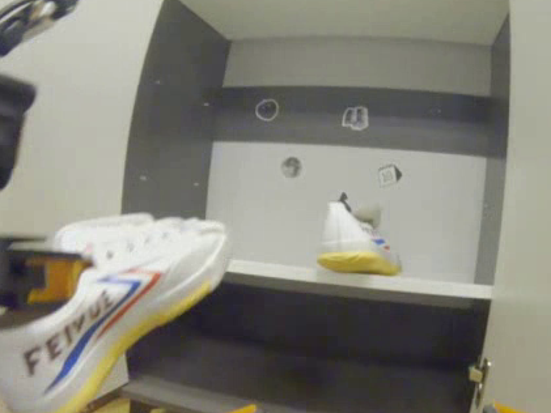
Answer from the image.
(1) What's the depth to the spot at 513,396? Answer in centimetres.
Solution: 25.4 centimetres.
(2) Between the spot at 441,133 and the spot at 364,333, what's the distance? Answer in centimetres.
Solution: 40.8 centimetres.
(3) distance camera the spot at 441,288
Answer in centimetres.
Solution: 39.4 centimetres.
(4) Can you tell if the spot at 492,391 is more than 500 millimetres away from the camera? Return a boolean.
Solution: False
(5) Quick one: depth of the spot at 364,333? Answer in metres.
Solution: 0.662 metres.
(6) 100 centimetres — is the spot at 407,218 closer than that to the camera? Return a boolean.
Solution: True
